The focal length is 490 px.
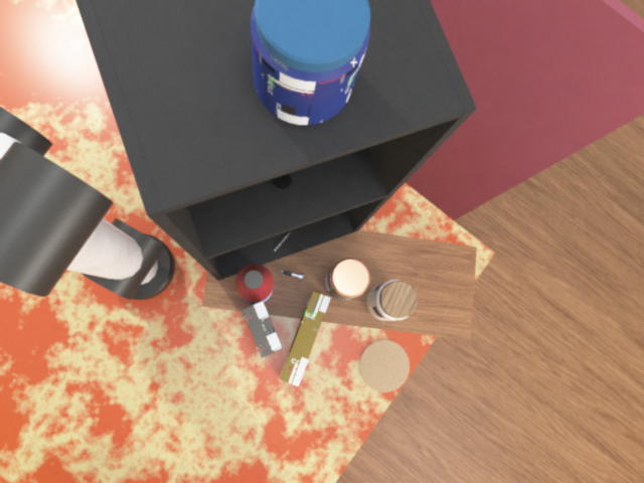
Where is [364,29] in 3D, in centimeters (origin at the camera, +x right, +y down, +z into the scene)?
(2.9, -14.6, 33.4)

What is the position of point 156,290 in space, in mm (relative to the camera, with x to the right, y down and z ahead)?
(-316, 93, 926)

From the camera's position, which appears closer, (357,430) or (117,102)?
(117,102)

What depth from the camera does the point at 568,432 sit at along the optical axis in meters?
1.75

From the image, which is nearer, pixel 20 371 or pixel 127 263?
pixel 127 263

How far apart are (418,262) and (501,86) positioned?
42.9 centimetres

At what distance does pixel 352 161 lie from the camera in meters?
0.73

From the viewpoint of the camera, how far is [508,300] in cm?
180.9

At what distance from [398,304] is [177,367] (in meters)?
0.44

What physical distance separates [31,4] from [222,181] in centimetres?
93.6

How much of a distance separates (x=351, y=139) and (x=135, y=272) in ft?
1.71

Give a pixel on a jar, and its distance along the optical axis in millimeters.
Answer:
[307, 55], 326 millimeters

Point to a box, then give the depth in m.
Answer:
(304, 338), 0.931 m

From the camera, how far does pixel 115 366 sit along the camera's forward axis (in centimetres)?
92.7

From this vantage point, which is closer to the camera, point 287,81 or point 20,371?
point 287,81

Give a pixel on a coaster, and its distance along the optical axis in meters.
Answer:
[384, 365], 0.980 meters

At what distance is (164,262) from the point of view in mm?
936

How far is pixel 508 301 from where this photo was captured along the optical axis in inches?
71.21

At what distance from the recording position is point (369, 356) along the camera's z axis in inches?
38.58

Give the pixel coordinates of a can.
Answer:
(347, 279)

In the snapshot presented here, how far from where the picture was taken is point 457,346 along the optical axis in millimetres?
1758
